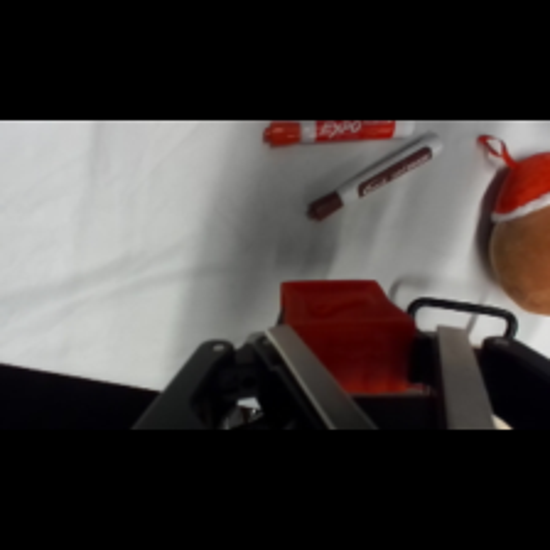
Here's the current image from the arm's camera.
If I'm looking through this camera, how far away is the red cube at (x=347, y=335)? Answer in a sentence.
Looking through the camera, the red cube at (x=347, y=335) is about 0.122 m away.

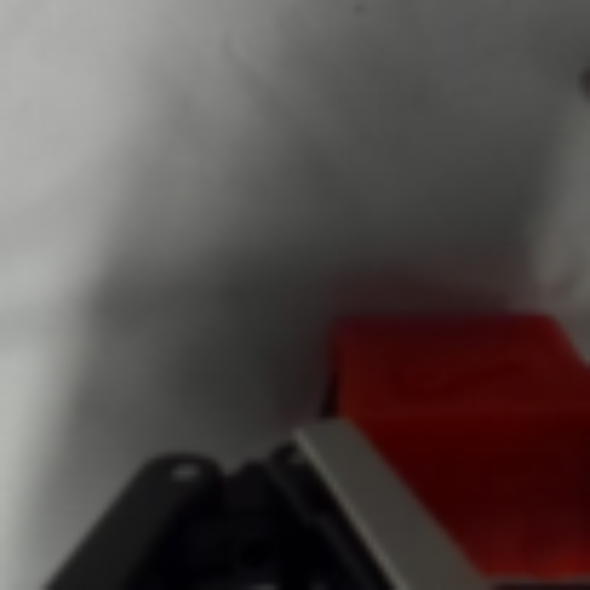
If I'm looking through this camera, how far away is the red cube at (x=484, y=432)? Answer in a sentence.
Looking through the camera, the red cube at (x=484, y=432) is about 0.120 m away.

